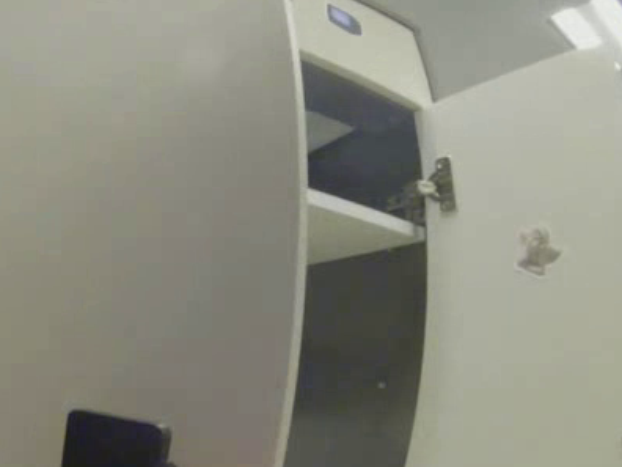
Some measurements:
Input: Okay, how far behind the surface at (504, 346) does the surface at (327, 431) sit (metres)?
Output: Estimated 0.165 meters.
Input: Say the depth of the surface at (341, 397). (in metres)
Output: Its depth is about 0.647 meters.
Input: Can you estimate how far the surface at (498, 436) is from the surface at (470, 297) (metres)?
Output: Roughly 0.157 meters.
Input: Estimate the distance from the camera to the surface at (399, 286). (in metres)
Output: I'd estimate 0.617 meters.
